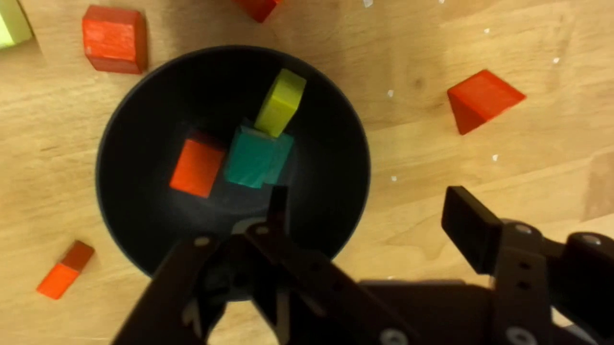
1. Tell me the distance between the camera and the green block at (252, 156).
~0.220 m
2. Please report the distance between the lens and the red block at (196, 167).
~0.237 m
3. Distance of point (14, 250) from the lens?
~0.268 m
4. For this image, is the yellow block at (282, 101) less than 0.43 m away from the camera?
Yes
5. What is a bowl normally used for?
holding food or small items
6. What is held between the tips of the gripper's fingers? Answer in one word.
nothing
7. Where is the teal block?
in the black bowl
